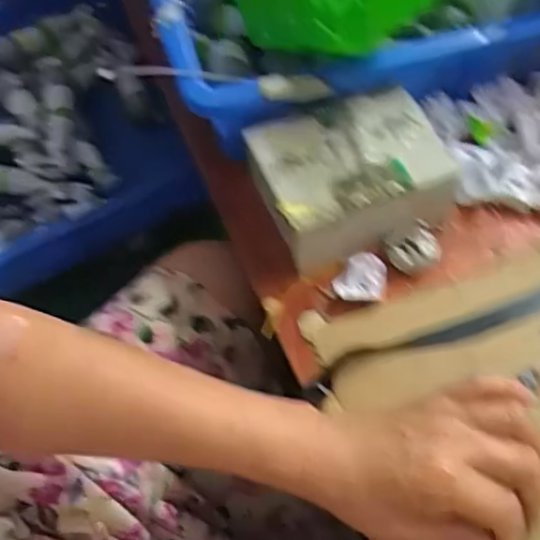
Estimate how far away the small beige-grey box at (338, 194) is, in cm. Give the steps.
Edges: (269, 213), (441, 138)
True span ≈ 13.1 cm
Span in pixels = √((441 - 269)² + (213 - 138)²) = 188 px
Focal length ≈ 660 px
Distance = focal length · true span / span in pixels = 660 · 13.1 / 188 = 46.0 cm
